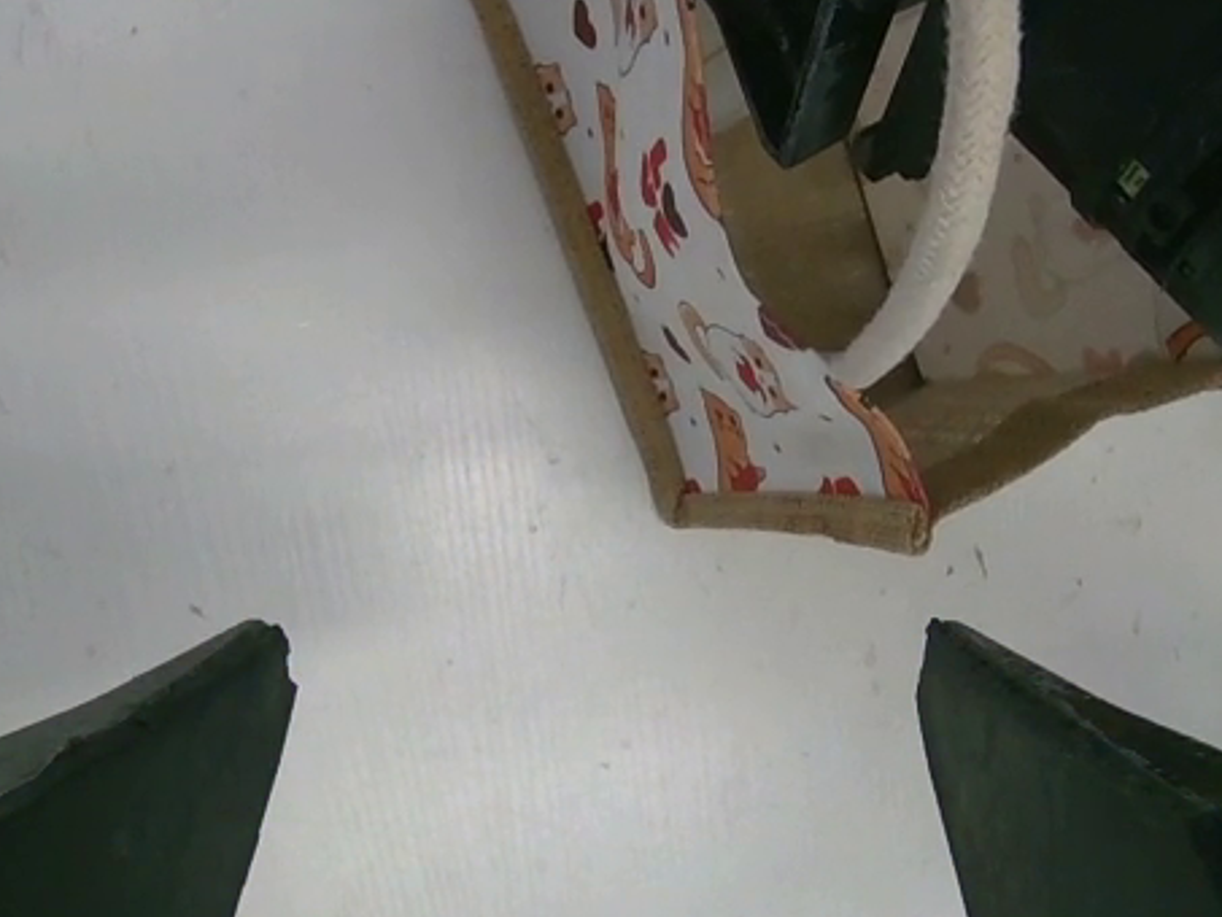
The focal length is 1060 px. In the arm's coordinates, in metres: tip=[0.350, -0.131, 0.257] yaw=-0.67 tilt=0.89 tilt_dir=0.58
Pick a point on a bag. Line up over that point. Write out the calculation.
Bag: at (726, 268)
Where the gripper would land: (371, 532)
Error right in the image ≈ 0.065 m
Error up in the image ≈ 0.072 m
Image right, in the arm's axes = (cos(yaw), sin(yaw)) = (cos(-0.67), sin(-0.67)) = (0.784, -0.621)
Image up, in the arm's axes = (-sin(yaw), cos(yaw)) = (0.621, 0.784)
Move = error right × image right + error up × image up = 0.065 × (0.784, -0.621) + 0.072 × (0.621, 0.784) = (0.096, 0.016) m
Target = tip + move = (0.350, -0.131) + (0.096, 0.016) = (0.446, -0.115) m
Length of the move = √(0.096² + 0.016²) = 0.097 m
Lined up already (within 0.02 m)? 0.097 ≥ 0.02, so no
